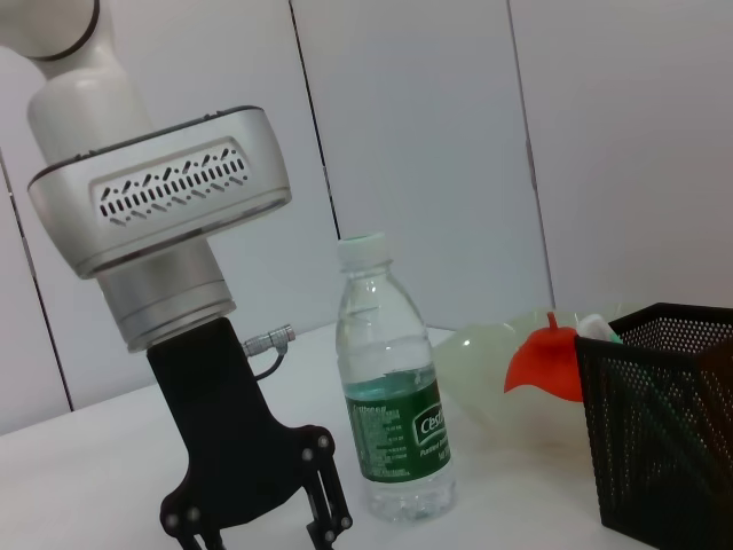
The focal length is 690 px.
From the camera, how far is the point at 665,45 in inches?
21.47

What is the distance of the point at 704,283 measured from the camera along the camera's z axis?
57.0cm

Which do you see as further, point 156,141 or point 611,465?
point 611,465

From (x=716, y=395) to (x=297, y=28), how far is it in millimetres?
808

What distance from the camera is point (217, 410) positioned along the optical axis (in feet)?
1.097

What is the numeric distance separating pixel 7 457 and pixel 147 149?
0.552 m

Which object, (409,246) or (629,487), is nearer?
(629,487)

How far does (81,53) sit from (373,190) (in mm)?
610

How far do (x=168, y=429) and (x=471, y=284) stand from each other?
14.50 inches

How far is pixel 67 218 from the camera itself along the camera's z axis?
0.932 ft

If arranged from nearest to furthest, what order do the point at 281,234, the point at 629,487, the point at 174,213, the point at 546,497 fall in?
the point at 174,213
the point at 629,487
the point at 546,497
the point at 281,234

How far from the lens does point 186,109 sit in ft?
2.918

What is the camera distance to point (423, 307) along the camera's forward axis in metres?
0.901

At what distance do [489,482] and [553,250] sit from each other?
30.2 cm

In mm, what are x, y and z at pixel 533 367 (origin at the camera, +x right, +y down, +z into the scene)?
(118, 67, 516)

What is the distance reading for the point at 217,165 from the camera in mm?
297

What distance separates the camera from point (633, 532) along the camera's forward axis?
369 mm

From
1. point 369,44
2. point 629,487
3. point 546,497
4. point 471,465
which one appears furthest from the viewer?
point 369,44

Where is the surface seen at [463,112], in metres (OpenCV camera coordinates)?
(0.096, -0.177, 0.749)

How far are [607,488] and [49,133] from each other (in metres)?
0.332

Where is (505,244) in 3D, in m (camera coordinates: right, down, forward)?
(0.142, -0.035, 0.748)

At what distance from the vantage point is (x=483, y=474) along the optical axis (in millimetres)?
475

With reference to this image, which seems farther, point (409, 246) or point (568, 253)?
point (409, 246)
